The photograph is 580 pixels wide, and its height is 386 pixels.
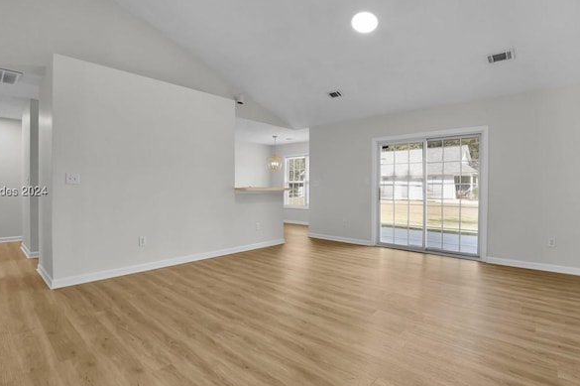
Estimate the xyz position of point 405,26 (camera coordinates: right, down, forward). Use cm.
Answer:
(135, -196, 351)

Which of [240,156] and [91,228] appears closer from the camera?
[91,228]

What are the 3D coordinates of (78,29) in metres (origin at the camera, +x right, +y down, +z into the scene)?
(-2.64, -2.04, 3.68)

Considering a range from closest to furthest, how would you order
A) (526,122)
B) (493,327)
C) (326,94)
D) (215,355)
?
(215,355)
(493,327)
(526,122)
(326,94)

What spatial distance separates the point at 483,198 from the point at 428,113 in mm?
1638

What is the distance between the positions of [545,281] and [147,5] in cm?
614

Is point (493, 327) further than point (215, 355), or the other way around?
point (493, 327)

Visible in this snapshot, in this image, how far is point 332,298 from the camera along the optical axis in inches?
116

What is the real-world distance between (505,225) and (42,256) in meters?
6.33

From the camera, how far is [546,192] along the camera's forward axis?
4.05 meters

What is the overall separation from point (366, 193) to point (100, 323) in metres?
4.71

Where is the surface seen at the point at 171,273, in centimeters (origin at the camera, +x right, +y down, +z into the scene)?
(-153, 103, 378)

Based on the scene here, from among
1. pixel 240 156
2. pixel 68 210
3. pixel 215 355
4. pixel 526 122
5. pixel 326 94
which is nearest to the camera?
pixel 215 355

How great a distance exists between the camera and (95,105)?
349 cm

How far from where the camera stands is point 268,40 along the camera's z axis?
4.17m

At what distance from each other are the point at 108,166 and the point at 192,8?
7.57 ft

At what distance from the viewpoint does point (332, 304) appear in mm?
2799

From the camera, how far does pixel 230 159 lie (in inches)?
193

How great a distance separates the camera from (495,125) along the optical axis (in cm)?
443

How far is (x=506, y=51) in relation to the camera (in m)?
3.58

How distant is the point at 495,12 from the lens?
3.13m

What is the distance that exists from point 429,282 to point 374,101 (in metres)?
3.14

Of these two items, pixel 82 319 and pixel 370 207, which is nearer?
pixel 82 319
